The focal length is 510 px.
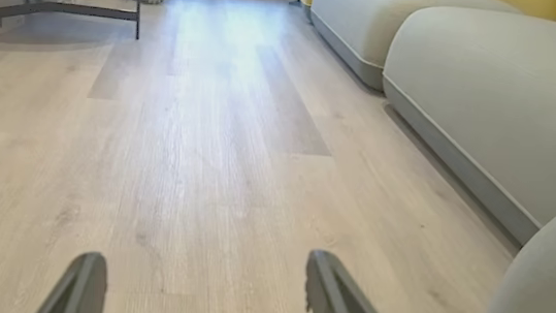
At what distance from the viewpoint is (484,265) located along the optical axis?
1054 millimetres

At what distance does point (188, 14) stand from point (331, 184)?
6.237ft

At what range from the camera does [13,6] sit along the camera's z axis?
207.5 cm

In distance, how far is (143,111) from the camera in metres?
1.542

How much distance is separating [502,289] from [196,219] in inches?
23.53

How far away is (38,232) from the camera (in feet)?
3.042

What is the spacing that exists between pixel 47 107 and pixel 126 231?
27.54 inches

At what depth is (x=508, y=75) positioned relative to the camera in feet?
3.906

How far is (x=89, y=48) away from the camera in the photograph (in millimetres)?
2078

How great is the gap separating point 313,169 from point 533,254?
74.0 centimetres

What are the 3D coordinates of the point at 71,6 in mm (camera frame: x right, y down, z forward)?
(-943, -684, 2267)

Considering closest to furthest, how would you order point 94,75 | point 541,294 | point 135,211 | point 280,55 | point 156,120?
point 541,294
point 135,211
point 156,120
point 94,75
point 280,55

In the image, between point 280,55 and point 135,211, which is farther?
point 280,55

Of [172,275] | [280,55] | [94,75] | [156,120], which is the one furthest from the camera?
[280,55]

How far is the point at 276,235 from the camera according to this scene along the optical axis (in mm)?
1045

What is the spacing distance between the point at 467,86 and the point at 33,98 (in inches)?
48.66

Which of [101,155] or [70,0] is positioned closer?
[101,155]

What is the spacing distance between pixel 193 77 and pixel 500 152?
113.4 cm

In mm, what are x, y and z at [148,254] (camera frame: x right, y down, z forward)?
(-245, 183, 915)

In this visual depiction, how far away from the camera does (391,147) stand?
1.559 meters

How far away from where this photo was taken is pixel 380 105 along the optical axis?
1.885 metres

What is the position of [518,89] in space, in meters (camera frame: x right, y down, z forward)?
(0.502, -0.139, 1.141)

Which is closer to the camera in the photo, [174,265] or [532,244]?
[532,244]
